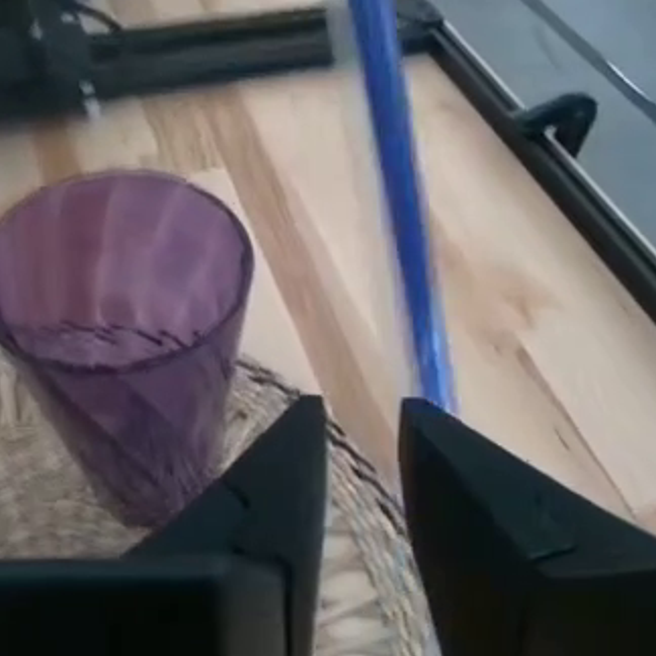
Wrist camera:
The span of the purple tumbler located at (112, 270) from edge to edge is 0.081 metres.
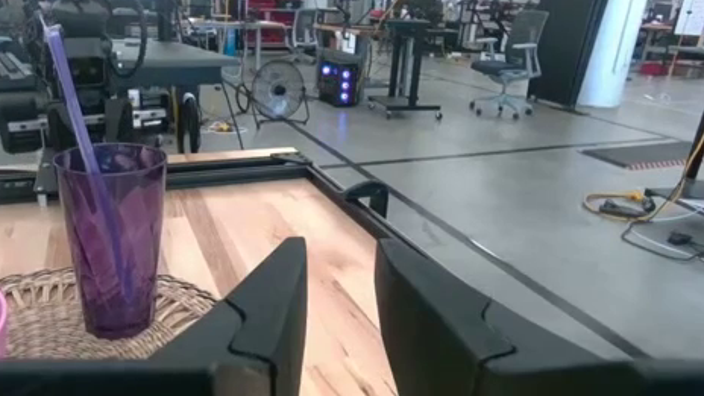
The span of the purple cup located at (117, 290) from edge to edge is 0.069 metres.
